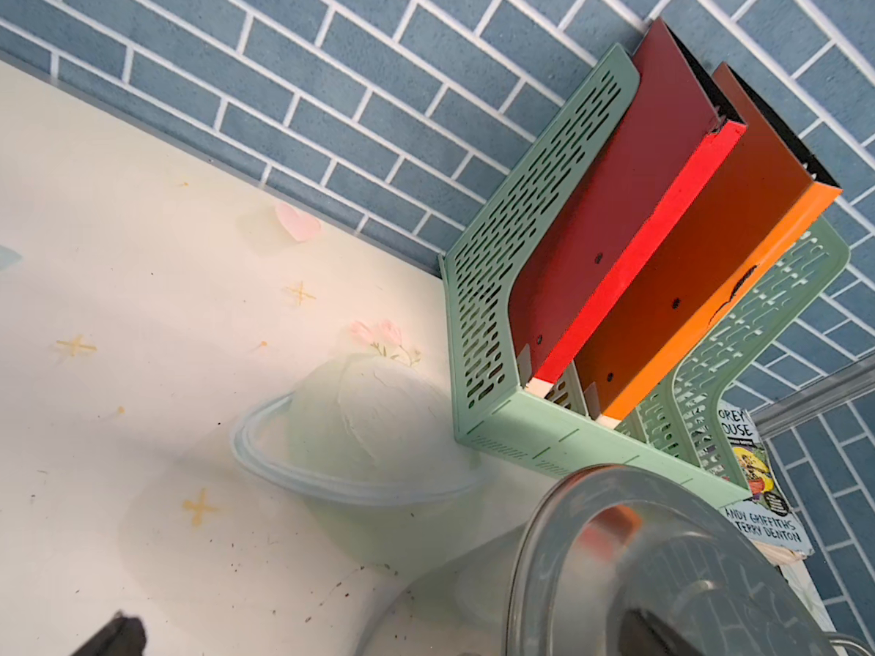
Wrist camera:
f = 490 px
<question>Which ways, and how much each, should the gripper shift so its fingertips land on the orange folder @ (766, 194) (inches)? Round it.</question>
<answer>right 10 inches, then up 1 inch, then forward 11 inches</answer>
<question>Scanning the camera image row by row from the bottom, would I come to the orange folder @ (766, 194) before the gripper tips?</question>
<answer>no</answer>
